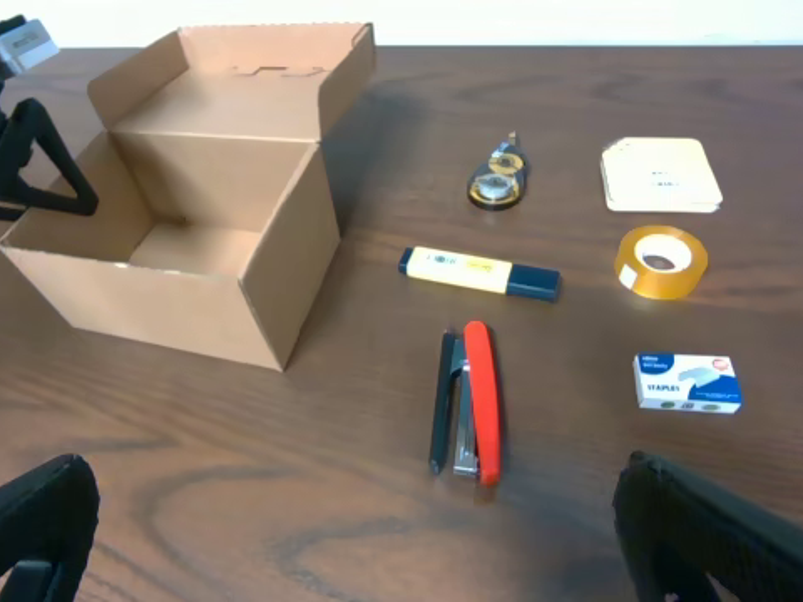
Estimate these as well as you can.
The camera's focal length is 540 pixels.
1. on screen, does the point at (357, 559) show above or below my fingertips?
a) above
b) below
b) below
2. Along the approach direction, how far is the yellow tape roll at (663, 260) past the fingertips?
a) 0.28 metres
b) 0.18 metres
a) 0.28 metres
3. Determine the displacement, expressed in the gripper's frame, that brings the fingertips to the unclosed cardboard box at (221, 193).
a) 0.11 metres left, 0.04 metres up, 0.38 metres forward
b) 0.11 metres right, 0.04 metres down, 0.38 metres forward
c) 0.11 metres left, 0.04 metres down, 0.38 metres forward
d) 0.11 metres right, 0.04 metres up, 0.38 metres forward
c) 0.11 metres left, 0.04 metres down, 0.38 metres forward
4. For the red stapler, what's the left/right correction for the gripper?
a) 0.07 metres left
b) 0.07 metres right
b) 0.07 metres right
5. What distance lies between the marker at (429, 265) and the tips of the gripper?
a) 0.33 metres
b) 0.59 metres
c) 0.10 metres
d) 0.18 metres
a) 0.33 metres
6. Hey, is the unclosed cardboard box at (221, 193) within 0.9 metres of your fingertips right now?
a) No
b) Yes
b) Yes
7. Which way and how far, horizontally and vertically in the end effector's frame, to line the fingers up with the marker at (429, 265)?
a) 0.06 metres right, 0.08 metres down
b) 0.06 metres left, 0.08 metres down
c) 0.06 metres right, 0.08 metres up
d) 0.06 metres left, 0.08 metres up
a) 0.06 metres right, 0.08 metres down
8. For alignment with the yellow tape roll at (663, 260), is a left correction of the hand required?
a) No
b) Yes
a) No
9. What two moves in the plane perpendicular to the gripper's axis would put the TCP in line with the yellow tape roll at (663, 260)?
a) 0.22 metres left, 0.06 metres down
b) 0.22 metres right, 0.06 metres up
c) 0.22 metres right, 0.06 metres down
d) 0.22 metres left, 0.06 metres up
c) 0.22 metres right, 0.06 metres down
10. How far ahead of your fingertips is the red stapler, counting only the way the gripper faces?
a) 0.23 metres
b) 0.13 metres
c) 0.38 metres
a) 0.23 metres
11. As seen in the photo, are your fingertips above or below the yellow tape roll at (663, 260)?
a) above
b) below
b) below
